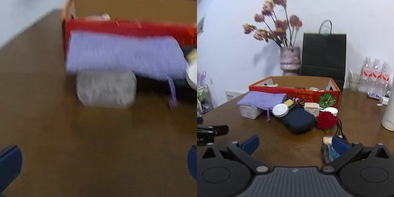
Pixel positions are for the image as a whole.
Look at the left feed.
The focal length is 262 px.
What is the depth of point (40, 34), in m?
0.533
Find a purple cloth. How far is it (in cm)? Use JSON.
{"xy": [123, 55], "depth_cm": 30.5}
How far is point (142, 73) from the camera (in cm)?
28.6
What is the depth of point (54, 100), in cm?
30.2
